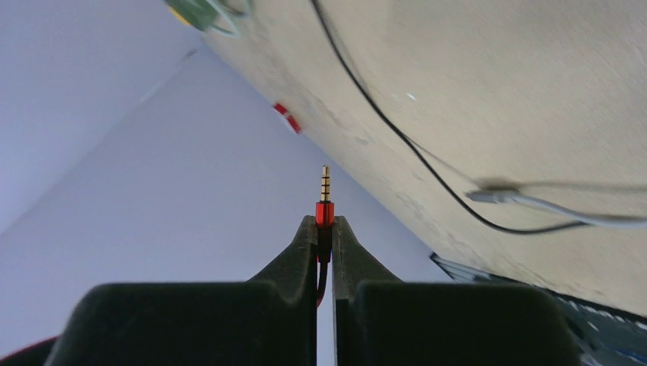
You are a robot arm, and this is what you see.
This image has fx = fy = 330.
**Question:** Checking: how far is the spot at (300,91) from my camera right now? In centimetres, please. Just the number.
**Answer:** 45.6

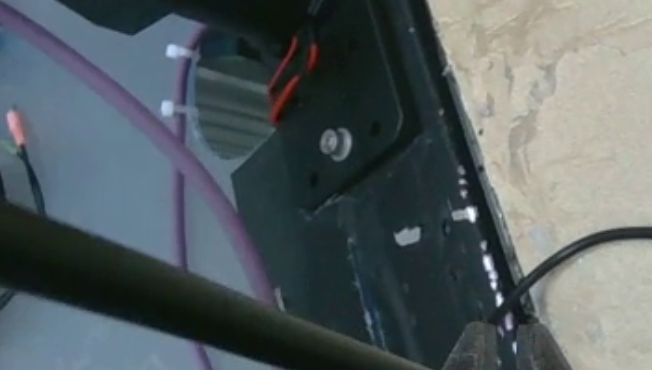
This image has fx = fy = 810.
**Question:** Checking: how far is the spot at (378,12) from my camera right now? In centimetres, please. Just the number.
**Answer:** 33.3

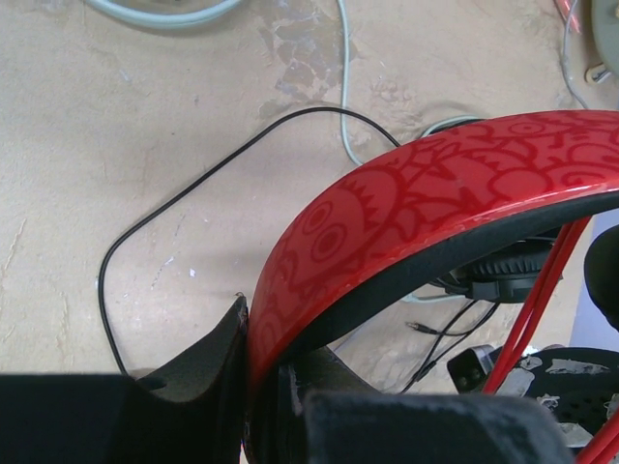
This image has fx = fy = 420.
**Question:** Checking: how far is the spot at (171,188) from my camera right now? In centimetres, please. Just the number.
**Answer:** 31.8

